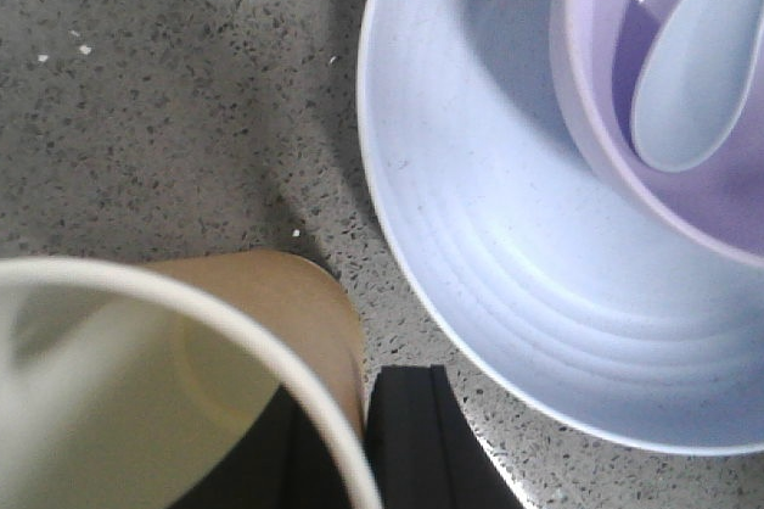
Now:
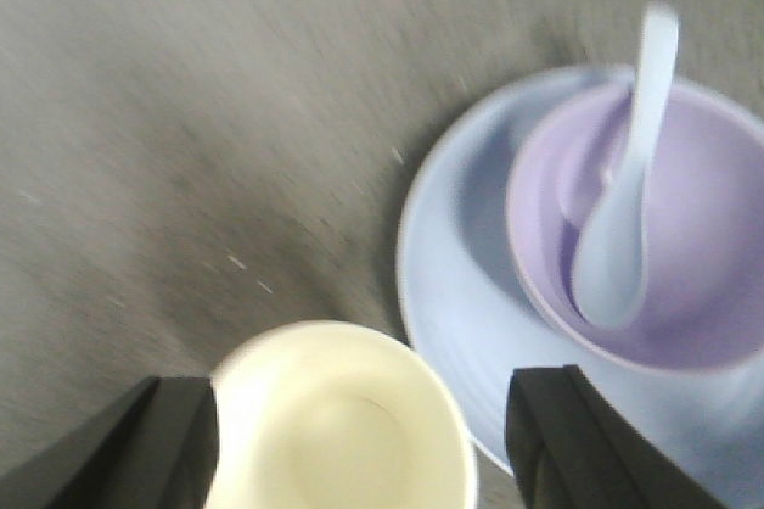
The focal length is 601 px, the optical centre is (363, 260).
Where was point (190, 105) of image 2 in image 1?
out of view
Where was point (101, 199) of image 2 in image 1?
out of view
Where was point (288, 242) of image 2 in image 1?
[174, 19]
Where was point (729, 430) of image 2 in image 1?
out of view
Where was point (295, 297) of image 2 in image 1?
[189, 115]
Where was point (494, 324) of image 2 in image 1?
[502, 167]
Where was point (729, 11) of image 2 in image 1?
out of view
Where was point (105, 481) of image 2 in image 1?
on the gripper
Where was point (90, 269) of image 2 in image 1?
out of view
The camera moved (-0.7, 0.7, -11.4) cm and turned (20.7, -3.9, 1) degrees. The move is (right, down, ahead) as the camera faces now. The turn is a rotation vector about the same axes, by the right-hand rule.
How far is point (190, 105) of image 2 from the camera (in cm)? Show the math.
Match in image 1: out of view, so can't triangulate
Depth ≈ 36.1 cm
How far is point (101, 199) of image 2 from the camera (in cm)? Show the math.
Match in image 1: out of view, so can't triangulate
Depth ≈ 34.5 cm
